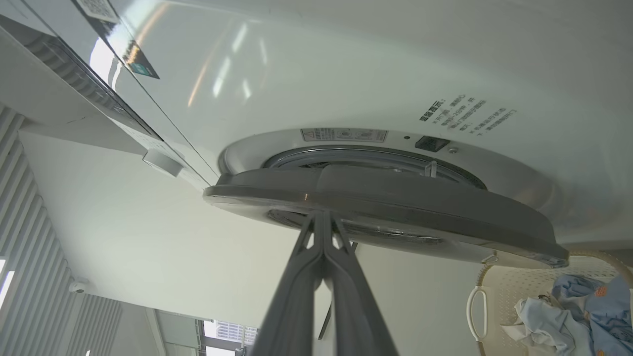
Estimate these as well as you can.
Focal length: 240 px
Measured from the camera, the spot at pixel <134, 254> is 162.3 cm away.
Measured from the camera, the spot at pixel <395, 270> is 115.9 cm away.
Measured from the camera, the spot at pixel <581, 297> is 39.0 cm away.
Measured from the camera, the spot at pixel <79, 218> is 149.7 cm away.
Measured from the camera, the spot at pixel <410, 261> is 106.4 cm away.
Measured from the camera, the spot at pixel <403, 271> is 109.6 cm away.
